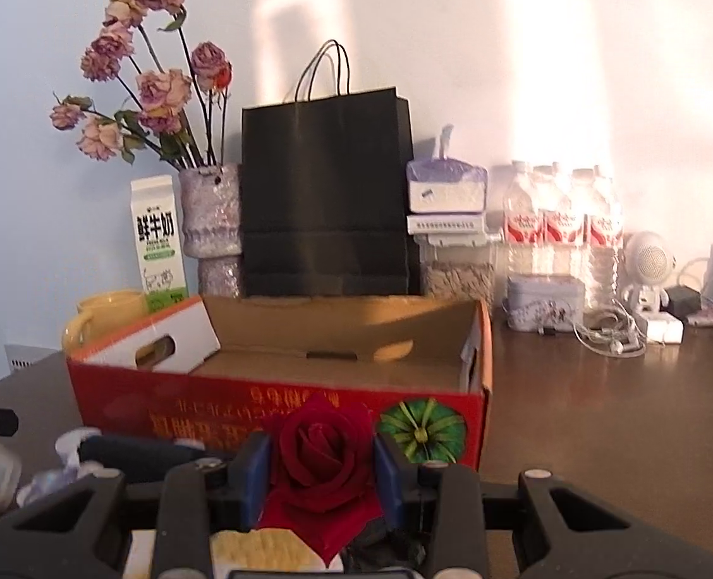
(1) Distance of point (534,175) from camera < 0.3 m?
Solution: No.
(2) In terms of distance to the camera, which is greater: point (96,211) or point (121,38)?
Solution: Point (96,211).
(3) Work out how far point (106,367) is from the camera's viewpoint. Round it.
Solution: Approx. 0.32 m.
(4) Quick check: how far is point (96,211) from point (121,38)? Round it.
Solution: Approx. 0.50 m.
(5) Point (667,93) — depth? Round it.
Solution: Approx. 0.58 m.
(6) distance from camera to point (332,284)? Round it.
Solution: Approx. 0.69 m.
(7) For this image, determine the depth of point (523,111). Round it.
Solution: Approx. 0.66 m.
